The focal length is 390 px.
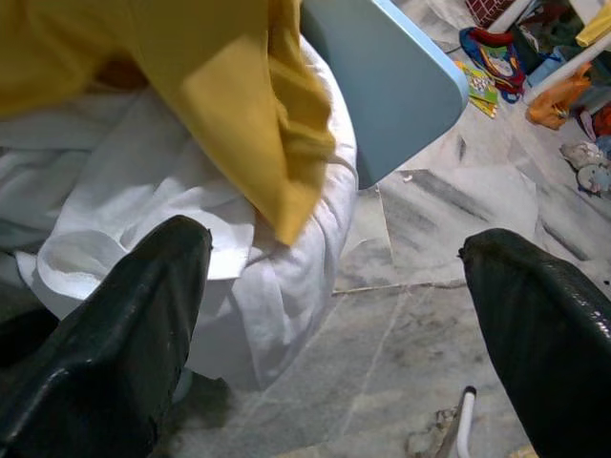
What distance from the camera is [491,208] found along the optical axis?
4.107 feet

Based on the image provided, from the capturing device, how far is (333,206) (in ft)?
1.031

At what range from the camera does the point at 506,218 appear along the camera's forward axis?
1.261 m

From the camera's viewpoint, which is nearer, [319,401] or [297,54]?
[297,54]

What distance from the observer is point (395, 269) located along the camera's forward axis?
3.322 feet

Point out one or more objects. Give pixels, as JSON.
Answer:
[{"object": "white cloth", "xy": [144, 211]}]

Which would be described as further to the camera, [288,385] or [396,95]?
[288,385]

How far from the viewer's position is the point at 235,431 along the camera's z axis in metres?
0.725

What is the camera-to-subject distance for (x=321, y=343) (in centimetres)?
86.0

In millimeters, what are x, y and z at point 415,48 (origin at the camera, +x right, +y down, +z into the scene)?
(92, -147, 320)

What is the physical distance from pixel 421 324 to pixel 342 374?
256mm

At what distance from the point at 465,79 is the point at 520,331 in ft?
0.987

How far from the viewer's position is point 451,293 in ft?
3.428

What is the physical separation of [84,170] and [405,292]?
2.897 ft

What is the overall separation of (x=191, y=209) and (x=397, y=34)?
22.7cm

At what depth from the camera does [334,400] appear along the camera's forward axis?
821 mm

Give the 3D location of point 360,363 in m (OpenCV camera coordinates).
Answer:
(0.126, 0.308, 0.875)

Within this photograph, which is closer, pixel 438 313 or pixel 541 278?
pixel 541 278
